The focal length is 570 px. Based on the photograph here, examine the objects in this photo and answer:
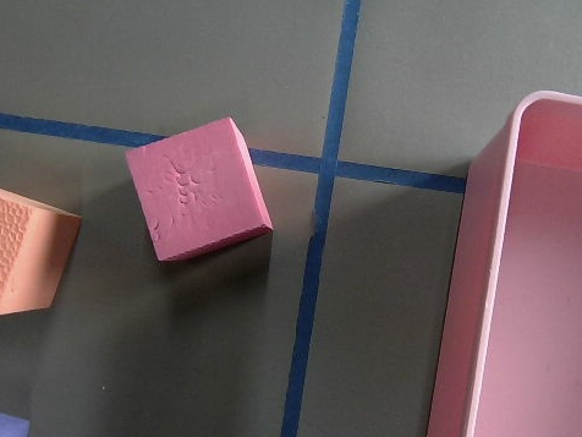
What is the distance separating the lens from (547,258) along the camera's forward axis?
347 millimetres

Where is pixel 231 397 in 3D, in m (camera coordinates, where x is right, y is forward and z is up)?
(-0.037, 0.352, -0.112)

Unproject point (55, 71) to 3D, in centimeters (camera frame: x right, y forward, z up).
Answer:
(-15.1, 37.1, 9.4)

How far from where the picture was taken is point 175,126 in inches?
14.38

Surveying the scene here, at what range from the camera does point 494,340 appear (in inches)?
13.58

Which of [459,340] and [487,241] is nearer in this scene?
[487,241]

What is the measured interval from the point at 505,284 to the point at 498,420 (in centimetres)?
8.4

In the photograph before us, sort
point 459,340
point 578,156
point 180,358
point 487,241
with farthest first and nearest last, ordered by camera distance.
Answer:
1. point 180,358
2. point 578,156
3. point 459,340
4. point 487,241

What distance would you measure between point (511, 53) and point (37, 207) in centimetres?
30.1

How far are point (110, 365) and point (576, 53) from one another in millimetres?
355

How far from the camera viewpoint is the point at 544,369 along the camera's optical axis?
0.342 metres

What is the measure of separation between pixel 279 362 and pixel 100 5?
0.840 ft

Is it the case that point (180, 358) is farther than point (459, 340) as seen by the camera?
Yes

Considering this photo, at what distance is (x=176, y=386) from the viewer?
0.354 meters

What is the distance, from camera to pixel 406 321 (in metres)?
0.350

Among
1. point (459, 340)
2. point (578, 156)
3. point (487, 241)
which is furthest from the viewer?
point (578, 156)

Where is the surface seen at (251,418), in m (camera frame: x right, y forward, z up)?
(-0.025, 0.350, -0.124)

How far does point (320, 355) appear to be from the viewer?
351 millimetres

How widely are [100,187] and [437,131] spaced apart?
0.711 feet

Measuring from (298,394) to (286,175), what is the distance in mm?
138

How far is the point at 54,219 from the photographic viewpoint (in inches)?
12.97

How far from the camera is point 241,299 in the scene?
1.167 ft
